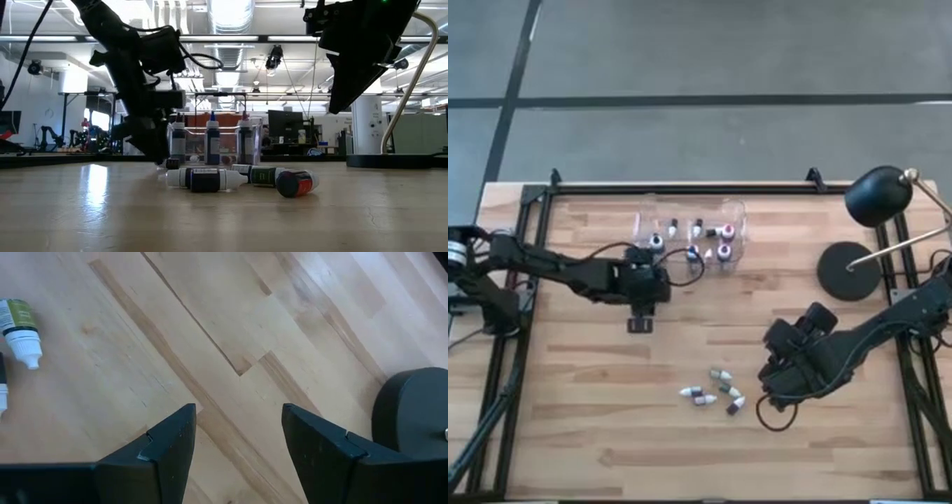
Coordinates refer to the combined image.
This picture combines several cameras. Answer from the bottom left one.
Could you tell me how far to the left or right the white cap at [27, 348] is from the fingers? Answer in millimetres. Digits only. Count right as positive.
-142
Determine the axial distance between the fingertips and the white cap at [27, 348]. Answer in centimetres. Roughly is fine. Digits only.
5
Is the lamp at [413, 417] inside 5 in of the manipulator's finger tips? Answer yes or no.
No.
